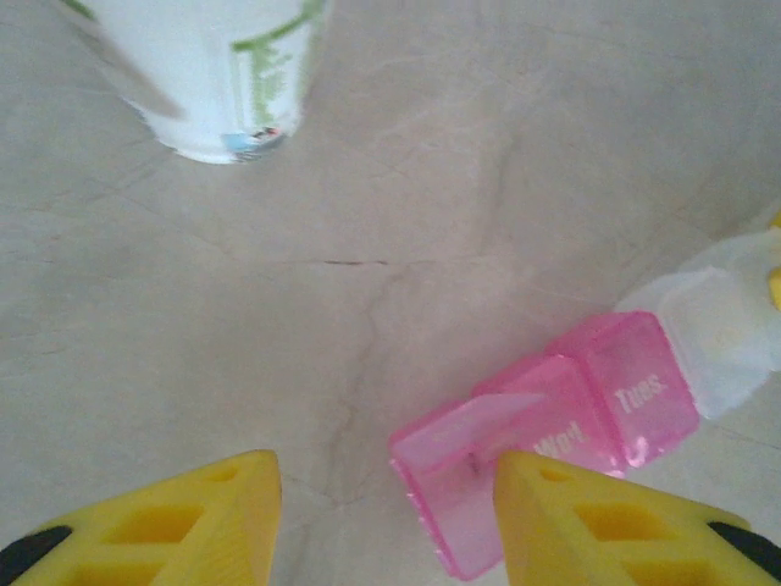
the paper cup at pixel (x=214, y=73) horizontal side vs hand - left
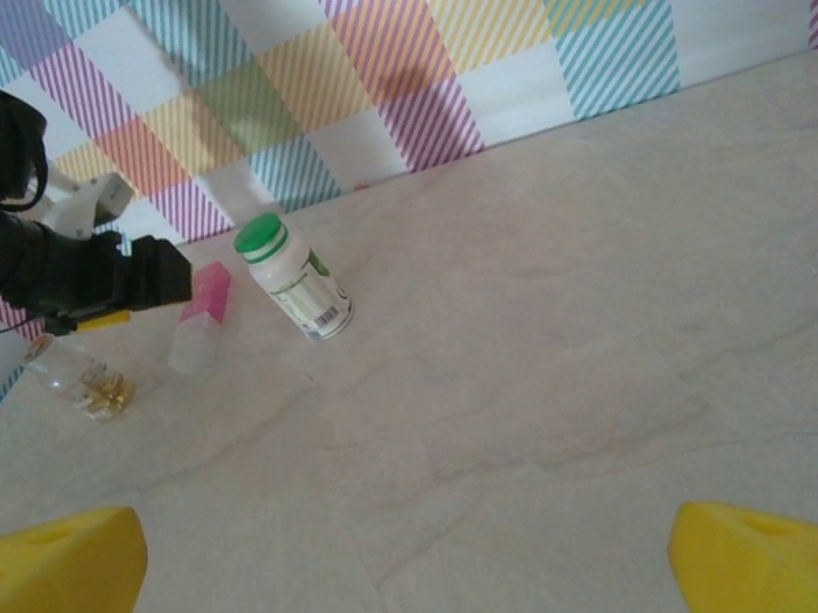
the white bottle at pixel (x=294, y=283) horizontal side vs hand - left
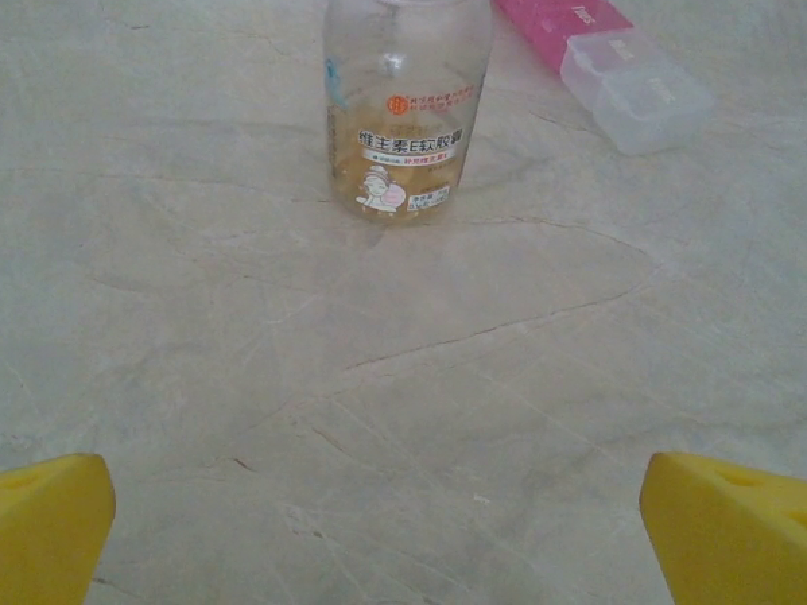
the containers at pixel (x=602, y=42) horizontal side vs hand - right
